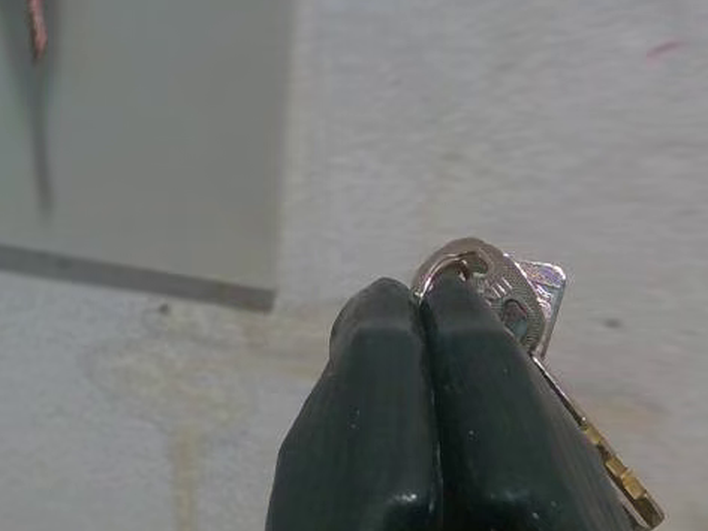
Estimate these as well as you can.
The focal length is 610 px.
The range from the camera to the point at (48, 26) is 6 inches.
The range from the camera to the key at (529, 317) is 5 inches.
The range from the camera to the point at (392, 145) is 6 inches.
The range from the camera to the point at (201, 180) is 7 inches.
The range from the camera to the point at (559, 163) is 6 inches.
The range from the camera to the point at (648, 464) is 8 inches.
